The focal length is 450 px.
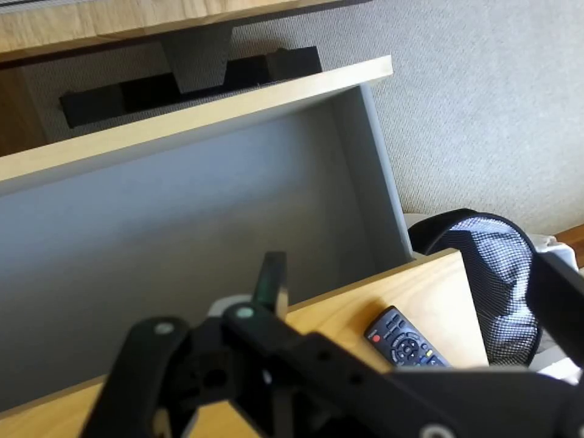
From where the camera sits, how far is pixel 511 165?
4.340 feet

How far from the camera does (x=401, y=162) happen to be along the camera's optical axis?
125.7 cm

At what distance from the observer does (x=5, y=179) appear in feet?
1.619

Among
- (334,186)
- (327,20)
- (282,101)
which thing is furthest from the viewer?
(327,20)

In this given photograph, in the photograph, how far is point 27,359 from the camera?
686mm

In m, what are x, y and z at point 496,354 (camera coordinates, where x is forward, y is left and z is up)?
(0.958, -0.450, -0.300)

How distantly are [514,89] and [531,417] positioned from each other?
1.429 meters

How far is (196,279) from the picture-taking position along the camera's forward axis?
717mm

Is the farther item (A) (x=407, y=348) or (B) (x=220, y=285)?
(B) (x=220, y=285)

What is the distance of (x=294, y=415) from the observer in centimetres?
10.0

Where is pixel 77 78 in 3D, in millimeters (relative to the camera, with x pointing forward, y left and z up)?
(1027, 475, 314)

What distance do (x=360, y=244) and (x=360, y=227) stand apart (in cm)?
2.8

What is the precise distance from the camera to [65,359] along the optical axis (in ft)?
2.280

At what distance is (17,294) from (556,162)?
1428mm

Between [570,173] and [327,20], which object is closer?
[327,20]

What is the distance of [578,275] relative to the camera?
130mm

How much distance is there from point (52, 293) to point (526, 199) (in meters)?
1.281

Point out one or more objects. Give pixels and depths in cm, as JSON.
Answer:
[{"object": "dresser", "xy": [444, 298], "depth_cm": 53.3}, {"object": "remote", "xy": [404, 342], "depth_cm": 50.2}]
